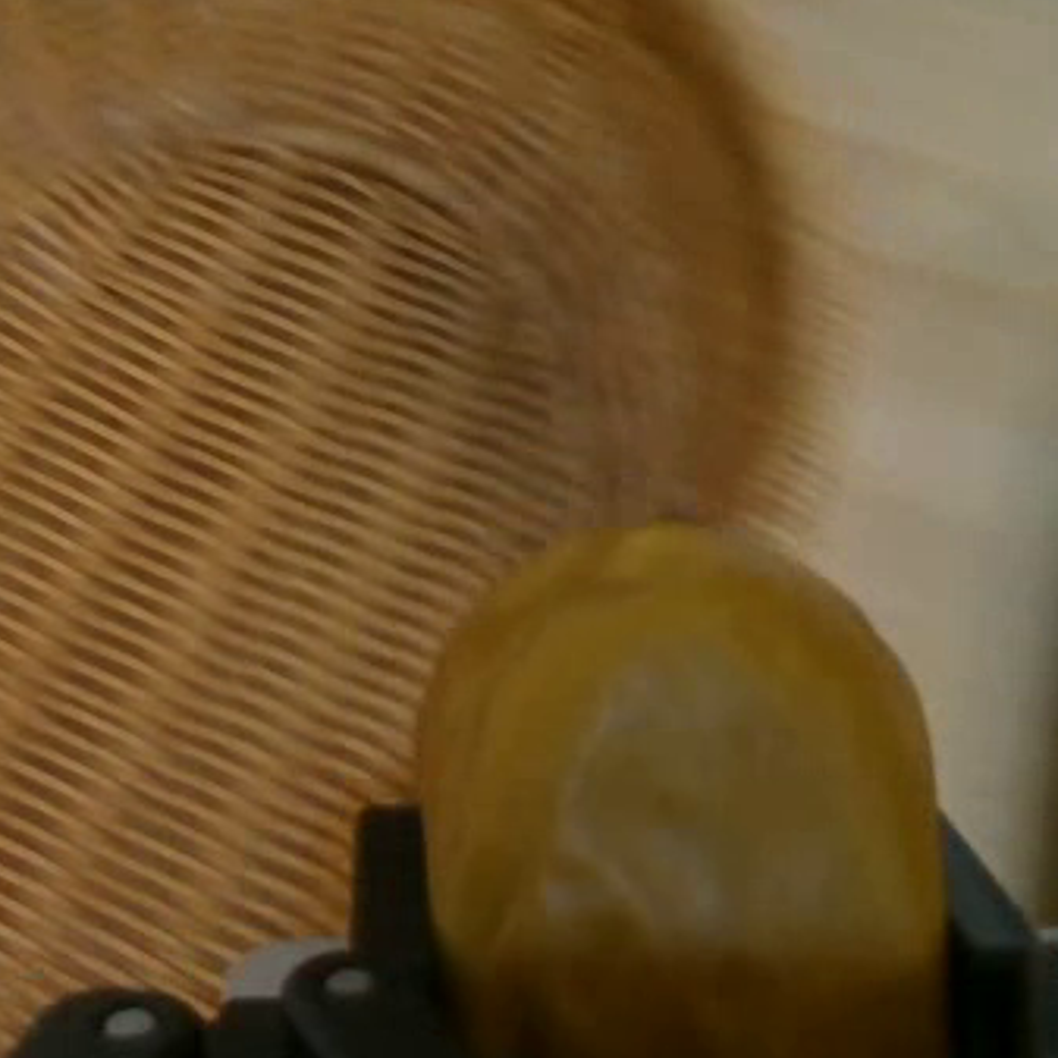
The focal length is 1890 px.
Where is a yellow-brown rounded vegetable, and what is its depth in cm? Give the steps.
Position in the image: (682, 783)
Endpoints: (432, 878), (940, 854)
Apparent size = sqrt((940 - 432)^2 + (878 - 854)^2) = 509 px
Actual size ≈ 3.9 cm
Distance from the camera = focal length * actual size / apparent size = 1890 * 3.9 / 509 = 14.5 cm
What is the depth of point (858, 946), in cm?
14.2
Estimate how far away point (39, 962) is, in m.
0.378
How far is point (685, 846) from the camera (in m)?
0.143
